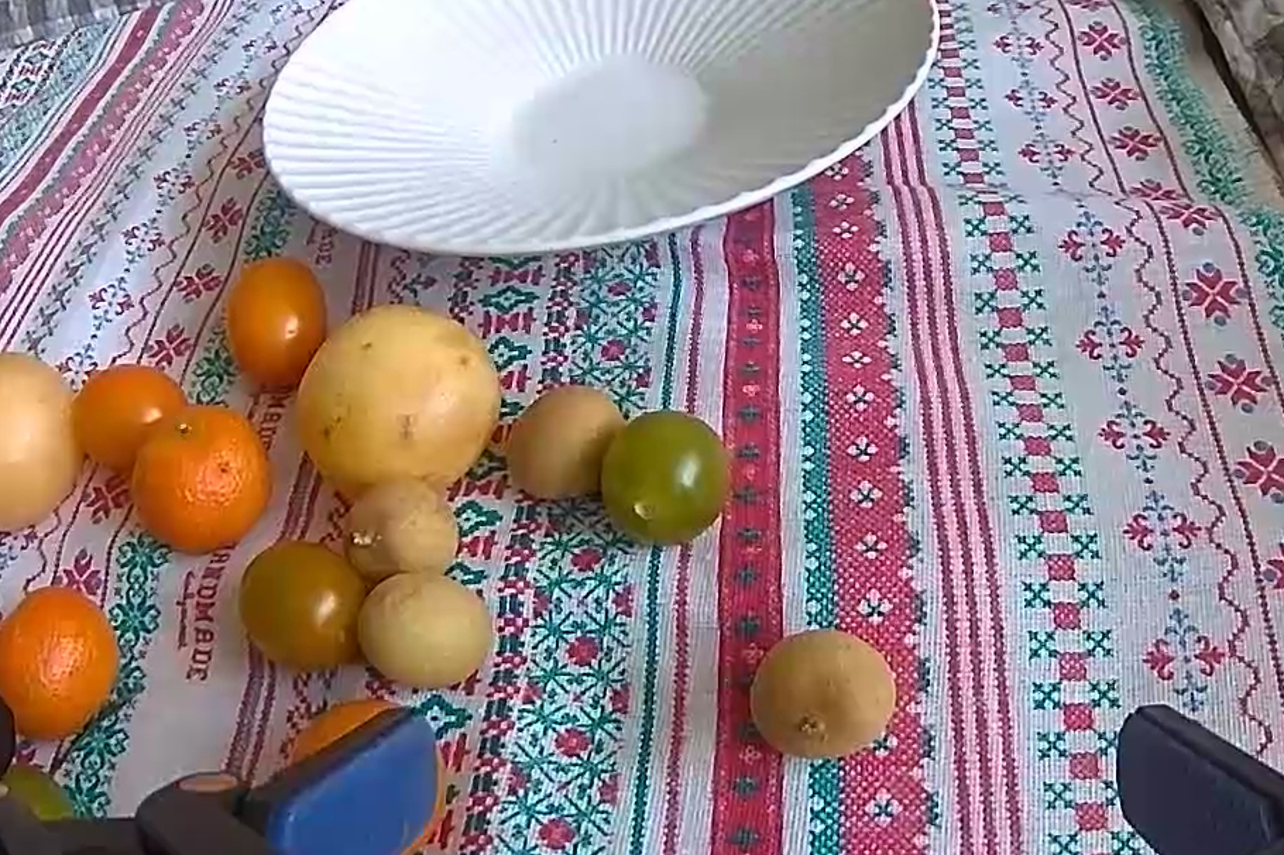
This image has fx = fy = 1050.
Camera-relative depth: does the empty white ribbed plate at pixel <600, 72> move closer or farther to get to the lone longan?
closer
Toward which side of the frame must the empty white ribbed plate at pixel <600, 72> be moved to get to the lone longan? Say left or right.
right
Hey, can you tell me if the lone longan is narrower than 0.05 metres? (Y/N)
Y
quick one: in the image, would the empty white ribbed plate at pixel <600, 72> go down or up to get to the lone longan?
down
